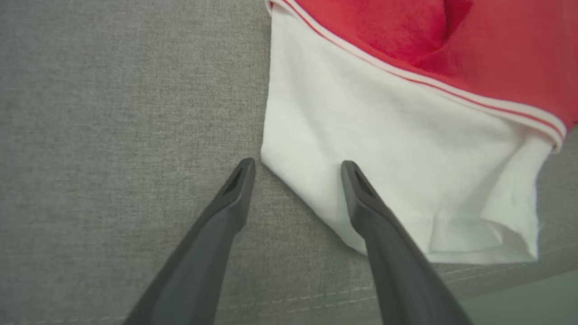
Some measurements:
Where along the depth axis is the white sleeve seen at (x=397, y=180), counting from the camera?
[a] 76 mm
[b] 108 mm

b

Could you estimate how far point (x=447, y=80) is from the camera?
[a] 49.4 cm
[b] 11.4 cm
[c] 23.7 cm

b

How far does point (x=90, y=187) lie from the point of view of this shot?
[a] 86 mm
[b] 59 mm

a

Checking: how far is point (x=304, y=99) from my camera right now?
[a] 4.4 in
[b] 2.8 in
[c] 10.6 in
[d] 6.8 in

a

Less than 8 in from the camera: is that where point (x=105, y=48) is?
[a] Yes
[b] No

a

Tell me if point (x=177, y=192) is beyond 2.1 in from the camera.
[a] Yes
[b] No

a

